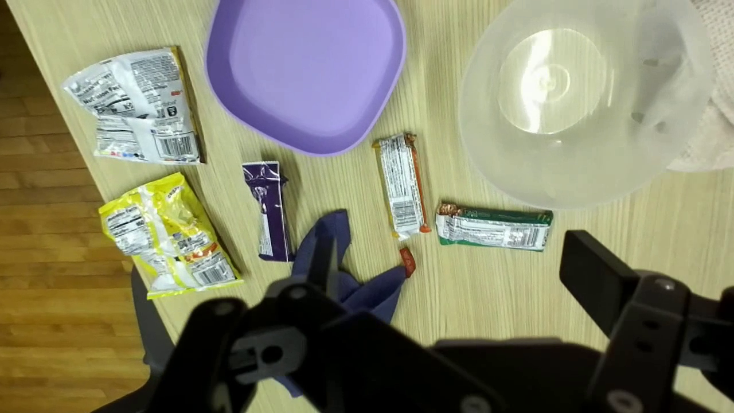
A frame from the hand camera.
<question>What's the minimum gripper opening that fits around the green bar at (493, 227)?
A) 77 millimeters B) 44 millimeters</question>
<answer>B</answer>
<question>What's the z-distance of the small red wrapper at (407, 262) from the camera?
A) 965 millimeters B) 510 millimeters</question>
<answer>B</answer>
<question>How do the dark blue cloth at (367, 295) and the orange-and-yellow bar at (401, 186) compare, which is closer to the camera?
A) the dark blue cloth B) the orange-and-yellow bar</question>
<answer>B</answer>
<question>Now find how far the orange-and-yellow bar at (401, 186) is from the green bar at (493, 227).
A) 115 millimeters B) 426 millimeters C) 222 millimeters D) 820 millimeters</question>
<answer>A</answer>
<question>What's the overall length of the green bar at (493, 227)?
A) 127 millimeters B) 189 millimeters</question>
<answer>A</answer>
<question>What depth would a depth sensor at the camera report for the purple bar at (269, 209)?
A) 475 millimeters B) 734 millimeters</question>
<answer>A</answer>
